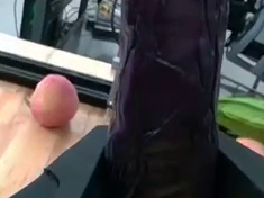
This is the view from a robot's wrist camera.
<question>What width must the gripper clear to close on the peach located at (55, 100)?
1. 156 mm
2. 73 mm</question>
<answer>2. 73 mm</answer>
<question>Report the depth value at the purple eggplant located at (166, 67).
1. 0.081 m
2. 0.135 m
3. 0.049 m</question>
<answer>1. 0.081 m</answer>
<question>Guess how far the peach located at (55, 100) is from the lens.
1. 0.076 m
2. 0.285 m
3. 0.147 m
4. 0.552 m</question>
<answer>4. 0.552 m</answer>
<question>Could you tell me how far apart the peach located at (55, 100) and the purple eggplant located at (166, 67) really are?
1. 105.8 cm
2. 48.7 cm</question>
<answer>2. 48.7 cm</answer>
